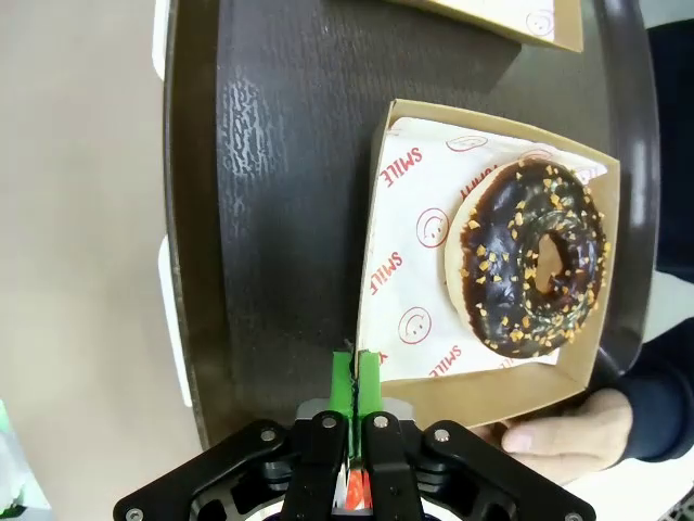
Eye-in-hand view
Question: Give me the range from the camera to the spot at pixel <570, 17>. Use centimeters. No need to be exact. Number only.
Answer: 16

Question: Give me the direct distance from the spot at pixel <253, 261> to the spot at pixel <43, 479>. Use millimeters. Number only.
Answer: 475

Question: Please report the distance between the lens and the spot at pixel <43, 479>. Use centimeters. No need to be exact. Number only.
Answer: 34

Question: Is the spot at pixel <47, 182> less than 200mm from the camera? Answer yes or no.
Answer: No.

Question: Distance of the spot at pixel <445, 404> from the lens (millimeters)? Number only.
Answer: 171

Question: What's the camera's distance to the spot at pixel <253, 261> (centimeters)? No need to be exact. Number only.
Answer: 16

